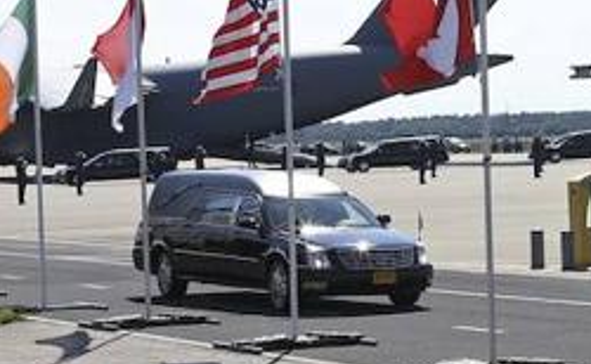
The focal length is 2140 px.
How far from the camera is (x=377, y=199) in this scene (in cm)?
6267

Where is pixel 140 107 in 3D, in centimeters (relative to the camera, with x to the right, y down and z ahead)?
(-188, -90, 2590)

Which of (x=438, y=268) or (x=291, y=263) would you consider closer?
(x=291, y=263)

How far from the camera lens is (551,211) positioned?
175ft

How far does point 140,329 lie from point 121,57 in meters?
3.62

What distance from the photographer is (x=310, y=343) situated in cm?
2234

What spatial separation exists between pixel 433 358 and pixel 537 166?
56.3 m

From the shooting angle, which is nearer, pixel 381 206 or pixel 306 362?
pixel 306 362

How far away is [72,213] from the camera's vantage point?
6107 cm

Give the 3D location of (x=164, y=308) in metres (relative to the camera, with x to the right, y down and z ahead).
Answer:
(-1.74, 1.67, 28.35)

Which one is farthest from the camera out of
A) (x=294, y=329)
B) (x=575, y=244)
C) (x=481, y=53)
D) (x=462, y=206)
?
(x=462, y=206)

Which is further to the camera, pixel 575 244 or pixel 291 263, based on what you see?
pixel 575 244

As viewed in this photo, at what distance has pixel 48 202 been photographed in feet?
232

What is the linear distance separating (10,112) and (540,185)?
42.1 metres

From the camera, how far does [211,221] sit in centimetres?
2923

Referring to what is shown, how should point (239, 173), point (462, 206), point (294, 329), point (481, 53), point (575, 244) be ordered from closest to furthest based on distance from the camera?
point (481, 53), point (294, 329), point (239, 173), point (575, 244), point (462, 206)

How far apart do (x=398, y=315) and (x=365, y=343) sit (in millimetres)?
3953

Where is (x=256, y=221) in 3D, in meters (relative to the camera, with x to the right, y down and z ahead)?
(-0.51, 0.51, 28.24)

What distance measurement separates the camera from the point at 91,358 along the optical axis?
71.8 ft

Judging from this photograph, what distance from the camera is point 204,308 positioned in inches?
1123

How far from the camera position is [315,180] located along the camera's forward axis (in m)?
29.5

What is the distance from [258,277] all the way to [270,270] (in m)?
0.34

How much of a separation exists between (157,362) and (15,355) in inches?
74.9
